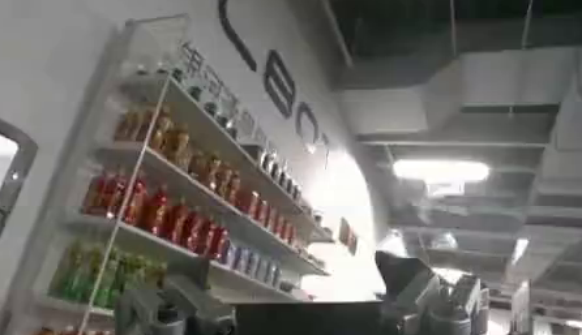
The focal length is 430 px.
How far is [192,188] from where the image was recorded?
2.087 metres

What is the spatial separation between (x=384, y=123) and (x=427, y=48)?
1.175m

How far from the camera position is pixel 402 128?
5.608 metres

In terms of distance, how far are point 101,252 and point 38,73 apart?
75.4 centimetres

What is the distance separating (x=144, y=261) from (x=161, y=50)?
100.5cm

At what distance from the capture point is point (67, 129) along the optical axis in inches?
70.45

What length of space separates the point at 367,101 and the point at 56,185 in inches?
155.21

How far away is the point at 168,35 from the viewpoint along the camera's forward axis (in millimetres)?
2034

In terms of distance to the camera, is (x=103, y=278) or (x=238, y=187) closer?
(x=103, y=278)

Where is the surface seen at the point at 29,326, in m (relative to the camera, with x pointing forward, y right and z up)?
(1.662, -1.033, -0.627)

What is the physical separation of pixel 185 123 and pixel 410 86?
3153 millimetres

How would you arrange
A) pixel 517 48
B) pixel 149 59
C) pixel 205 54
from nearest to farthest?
1. pixel 149 59
2. pixel 205 54
3. pixel 517 48

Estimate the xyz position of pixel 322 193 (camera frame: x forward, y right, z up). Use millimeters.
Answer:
(5009, 361, -298)

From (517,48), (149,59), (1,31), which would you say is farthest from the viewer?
(517,48)

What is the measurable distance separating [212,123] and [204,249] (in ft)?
2.264

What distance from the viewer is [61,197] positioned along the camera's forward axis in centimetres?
175.1

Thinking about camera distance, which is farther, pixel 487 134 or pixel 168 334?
pixel 487 134

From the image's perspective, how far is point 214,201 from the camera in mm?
2238

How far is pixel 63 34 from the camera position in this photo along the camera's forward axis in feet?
5.688

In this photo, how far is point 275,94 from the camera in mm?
3713

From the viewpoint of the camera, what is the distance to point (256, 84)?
132.31 inches

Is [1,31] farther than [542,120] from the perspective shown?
No

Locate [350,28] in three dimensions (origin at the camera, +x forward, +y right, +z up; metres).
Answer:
(4.952, 0.674, 1.597)
